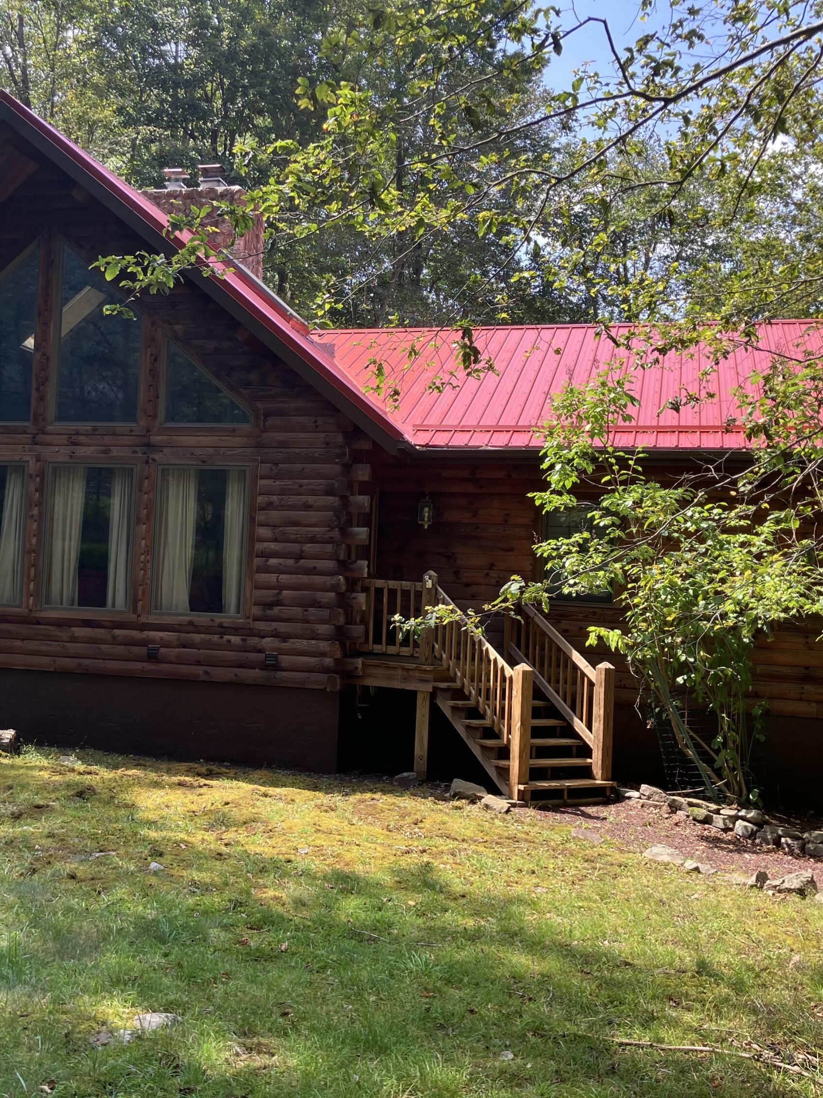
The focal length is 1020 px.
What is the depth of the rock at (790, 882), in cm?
731.1
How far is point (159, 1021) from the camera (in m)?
4.328
